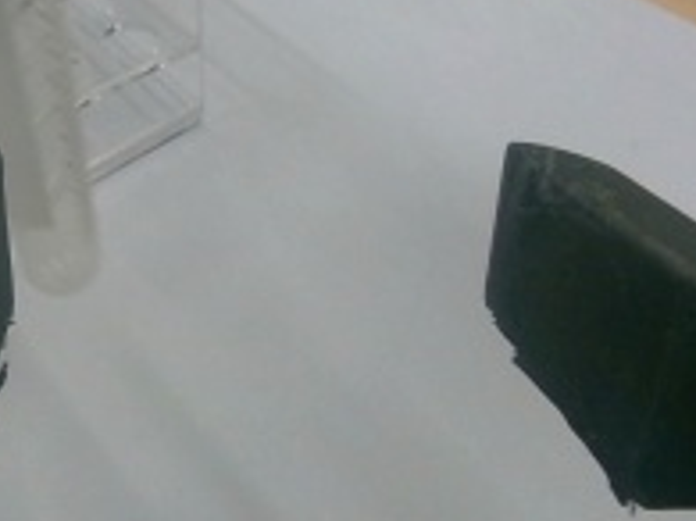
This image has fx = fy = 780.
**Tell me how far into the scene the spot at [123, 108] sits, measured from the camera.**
243 mm

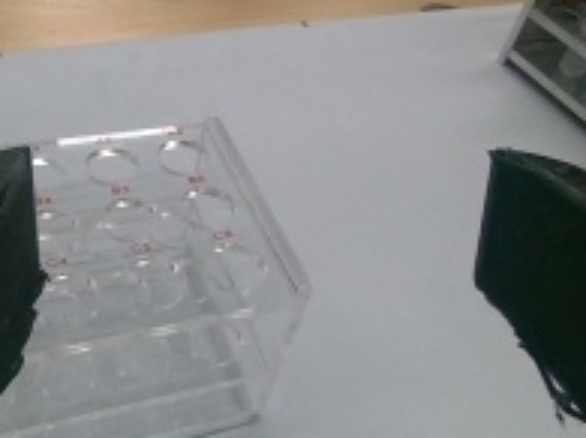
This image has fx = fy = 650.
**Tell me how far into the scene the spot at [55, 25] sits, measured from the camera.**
411 mm

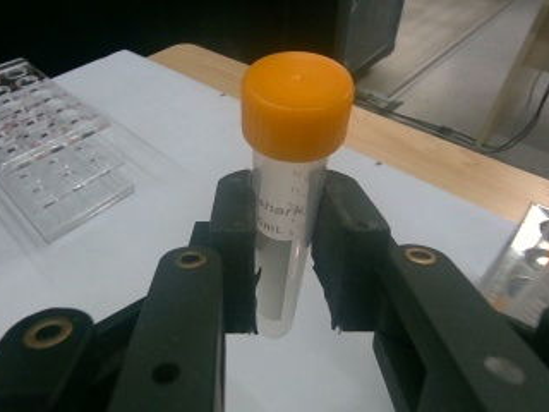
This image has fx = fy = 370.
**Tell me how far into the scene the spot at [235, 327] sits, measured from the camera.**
80 mm

